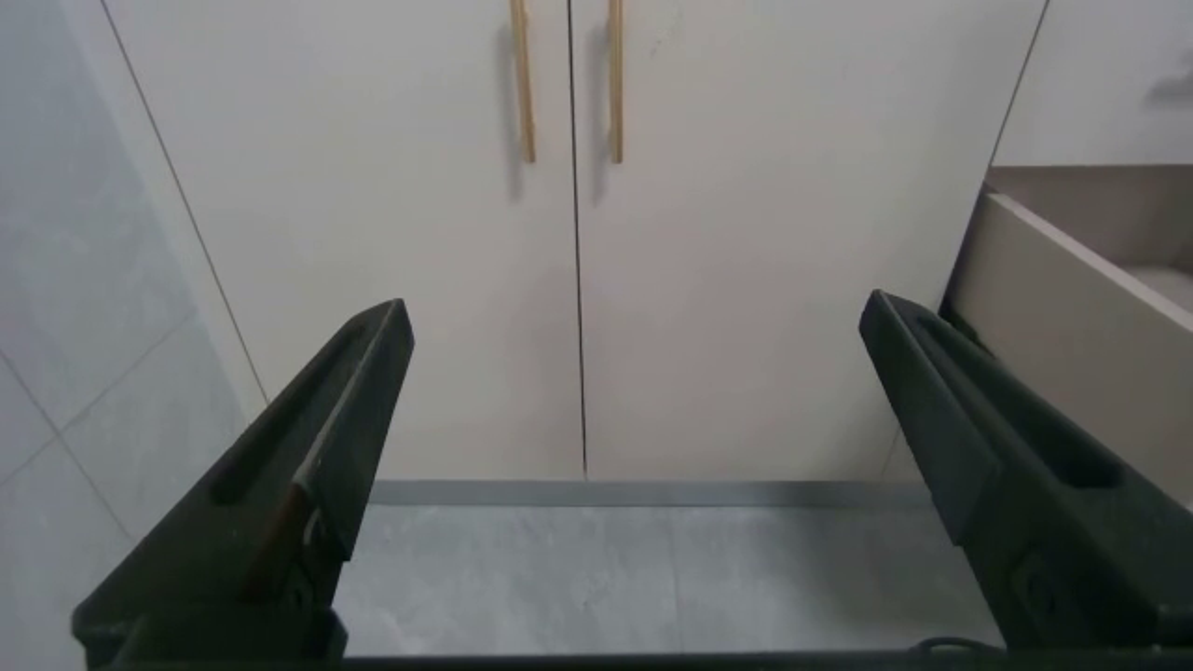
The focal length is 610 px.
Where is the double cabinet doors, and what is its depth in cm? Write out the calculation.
Location: (746, 222)
Edge pixels: (204, 239), (960, 239)
Span in pixels = 960 - 204 = 756 px
True span ≈ 74.1 cm
Depth = focal length × true span / span in pixels = 610 × 74.1 / 756 = 59.8 cm
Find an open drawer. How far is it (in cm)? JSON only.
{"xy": [1082, 280], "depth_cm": 47.7}
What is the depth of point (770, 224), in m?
0.588
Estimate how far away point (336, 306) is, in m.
0.637
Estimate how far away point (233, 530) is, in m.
0.073
